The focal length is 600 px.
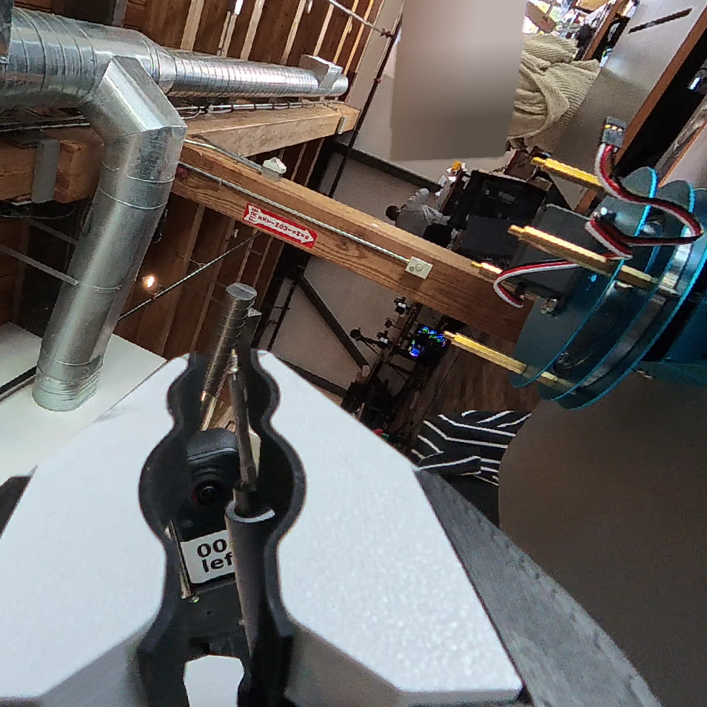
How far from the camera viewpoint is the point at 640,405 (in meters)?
0.35

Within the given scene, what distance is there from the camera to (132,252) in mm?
2982

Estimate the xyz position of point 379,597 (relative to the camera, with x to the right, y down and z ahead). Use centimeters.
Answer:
(0.2, 3.1, 7.4)

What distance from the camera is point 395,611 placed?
0.07 meters

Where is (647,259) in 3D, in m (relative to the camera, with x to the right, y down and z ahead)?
(0.127, -0.040, 0.316)

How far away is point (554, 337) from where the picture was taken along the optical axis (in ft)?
1.09

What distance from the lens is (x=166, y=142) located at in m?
2.79

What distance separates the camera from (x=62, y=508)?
0.259 ft

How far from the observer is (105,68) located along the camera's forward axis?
2.61 meters

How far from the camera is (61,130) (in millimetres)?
2771

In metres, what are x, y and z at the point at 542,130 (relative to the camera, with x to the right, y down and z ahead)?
(0.835, -1.050, 3.282)

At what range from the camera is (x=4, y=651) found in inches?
2.29
